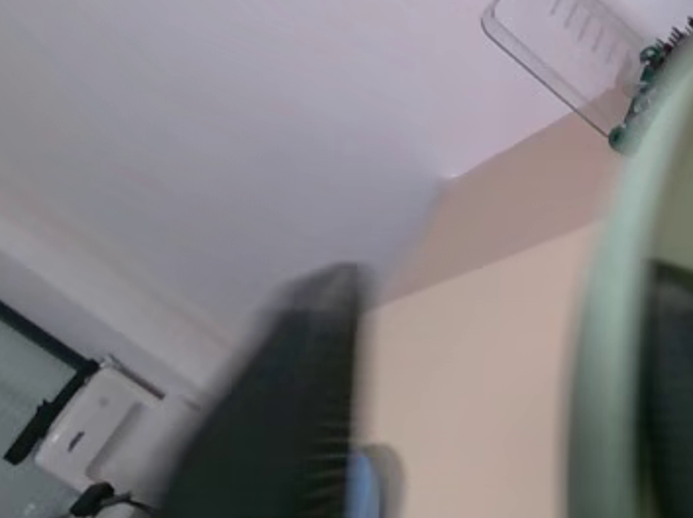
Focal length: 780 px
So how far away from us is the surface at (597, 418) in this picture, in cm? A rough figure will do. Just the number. 8
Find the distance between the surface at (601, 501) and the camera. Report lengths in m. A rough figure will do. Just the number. 0.08
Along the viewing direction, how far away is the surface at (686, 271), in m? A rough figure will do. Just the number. 0.08
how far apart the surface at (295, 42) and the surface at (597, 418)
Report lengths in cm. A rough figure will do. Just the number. 83
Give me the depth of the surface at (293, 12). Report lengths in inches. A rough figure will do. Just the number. 33
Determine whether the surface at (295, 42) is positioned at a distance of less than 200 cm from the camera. yes
